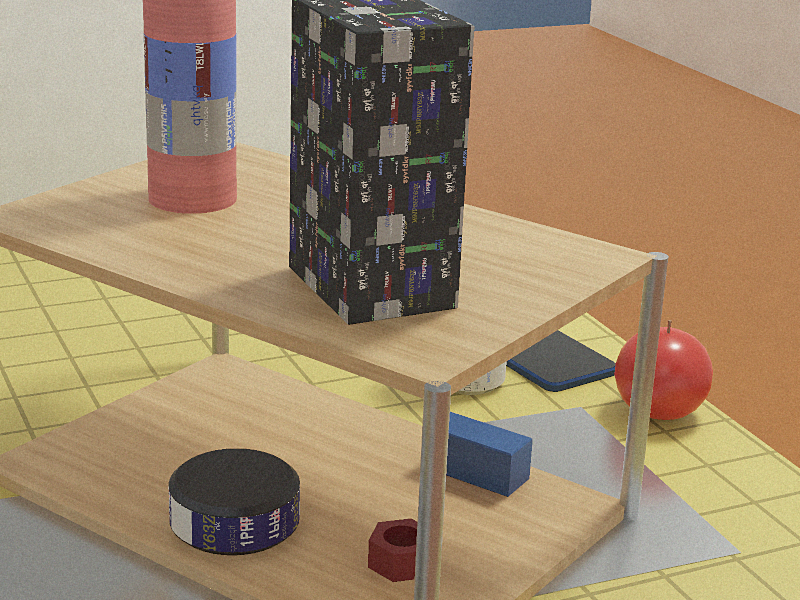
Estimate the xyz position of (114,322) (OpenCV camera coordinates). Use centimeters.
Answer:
(-24.8, 2.0, 129.5)

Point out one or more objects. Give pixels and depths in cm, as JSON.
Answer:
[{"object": "can", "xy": [234, 501], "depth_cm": 93.9}, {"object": "block", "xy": [487, 455], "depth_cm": 102.3}]

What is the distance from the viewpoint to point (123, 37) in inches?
59.24

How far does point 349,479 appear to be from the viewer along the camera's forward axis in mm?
1039

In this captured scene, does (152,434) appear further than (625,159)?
No

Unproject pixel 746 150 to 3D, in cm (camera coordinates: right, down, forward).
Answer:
(108.6, -46.8, 466.6)

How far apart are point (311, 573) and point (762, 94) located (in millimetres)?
4610

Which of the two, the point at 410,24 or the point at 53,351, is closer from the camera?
the point at 410,24

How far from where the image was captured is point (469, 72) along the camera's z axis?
31.75 inches

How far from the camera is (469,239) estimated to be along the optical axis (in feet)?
3.175

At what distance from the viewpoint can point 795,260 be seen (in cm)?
379.2

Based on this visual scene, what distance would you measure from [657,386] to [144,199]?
408 millimetres

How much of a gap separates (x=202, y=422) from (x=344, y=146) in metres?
0.371

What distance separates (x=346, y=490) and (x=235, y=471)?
0.090m

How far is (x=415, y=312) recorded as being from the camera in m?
0.850

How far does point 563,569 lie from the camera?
96.2cm

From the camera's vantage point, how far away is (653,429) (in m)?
1.149
